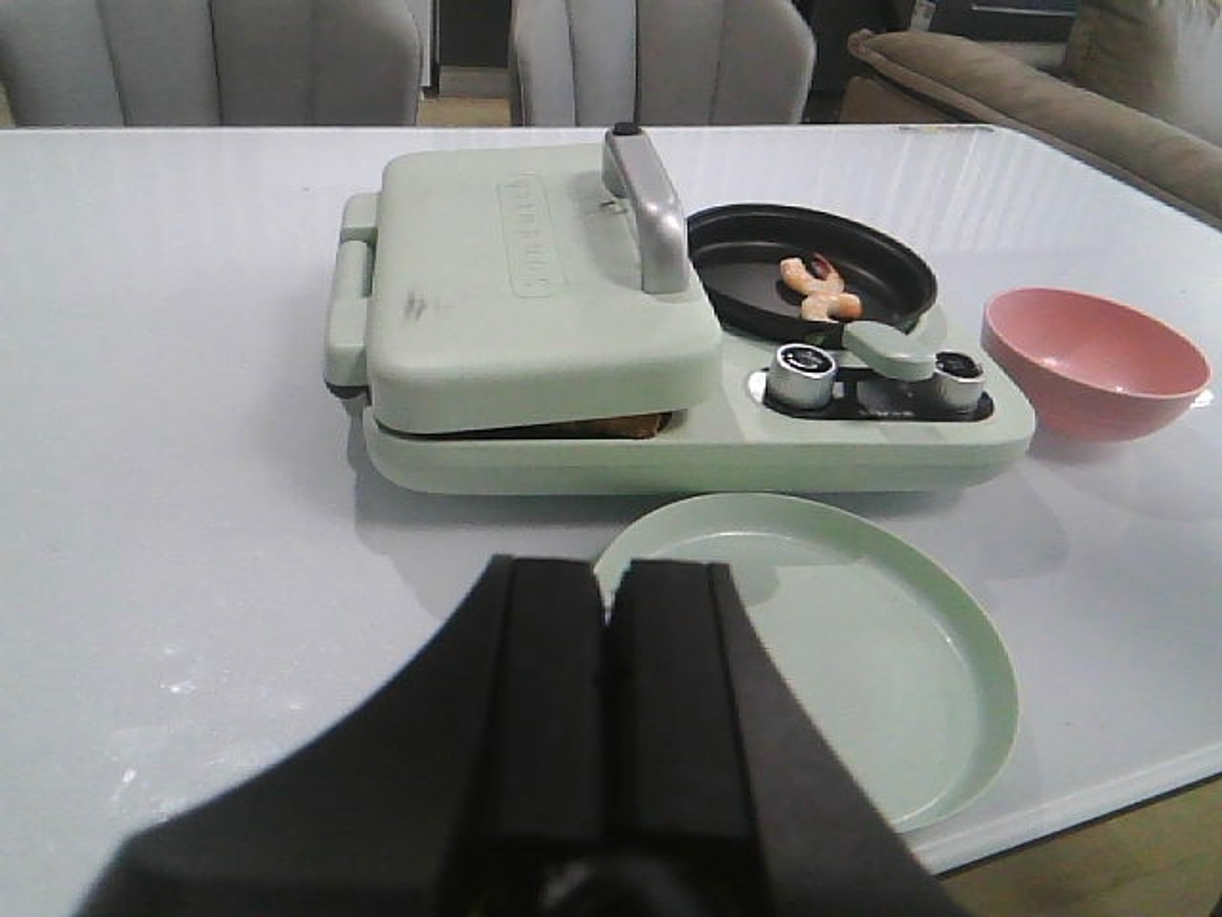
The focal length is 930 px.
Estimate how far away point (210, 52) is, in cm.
120.3
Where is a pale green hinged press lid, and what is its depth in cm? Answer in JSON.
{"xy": [516, 314], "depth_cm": 43.1}
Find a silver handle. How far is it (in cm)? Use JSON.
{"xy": [634, 172], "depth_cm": 46.6}
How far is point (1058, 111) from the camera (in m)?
1.598
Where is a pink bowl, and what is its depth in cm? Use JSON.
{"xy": [1096, 363], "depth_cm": 62.0}
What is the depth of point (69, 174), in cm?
73.6
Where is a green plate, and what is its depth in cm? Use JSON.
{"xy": [884, 648], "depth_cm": 41.8}
